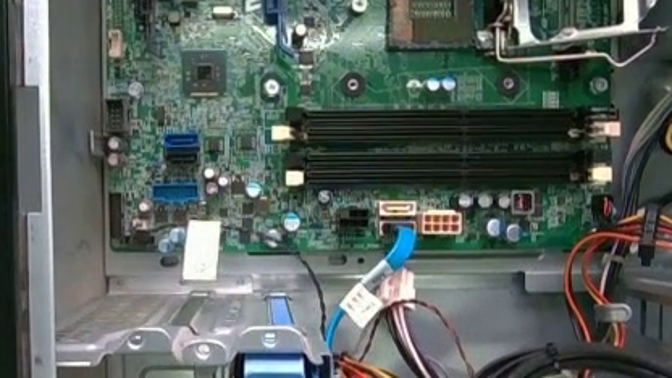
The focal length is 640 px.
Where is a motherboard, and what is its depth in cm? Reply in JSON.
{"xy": [330, 78], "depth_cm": 30.8}
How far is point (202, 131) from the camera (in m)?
0.309
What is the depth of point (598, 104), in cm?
30.4
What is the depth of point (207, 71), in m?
0.307
